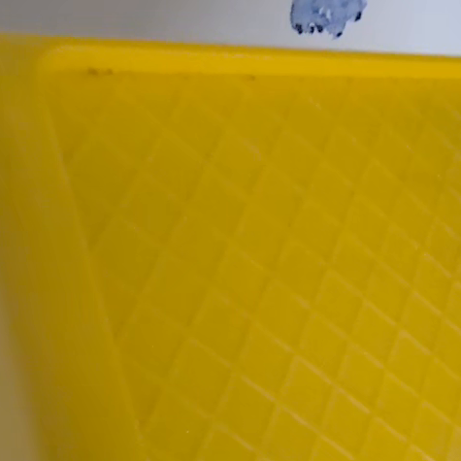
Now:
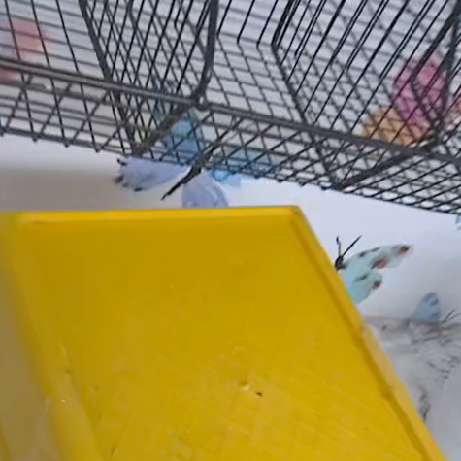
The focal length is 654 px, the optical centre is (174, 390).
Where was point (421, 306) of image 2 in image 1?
out of view
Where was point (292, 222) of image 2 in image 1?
out of view
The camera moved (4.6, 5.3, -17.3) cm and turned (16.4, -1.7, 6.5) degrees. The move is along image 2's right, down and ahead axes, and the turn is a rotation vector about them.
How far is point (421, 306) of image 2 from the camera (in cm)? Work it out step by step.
Match in image 1: out of view, so can't triangulate
Estimated depth ≈ 73.4 cm
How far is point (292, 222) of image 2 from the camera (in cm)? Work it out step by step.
Match in image 1: out of view, so can't triangulate
Estimated depth ≈ 36.6 cm
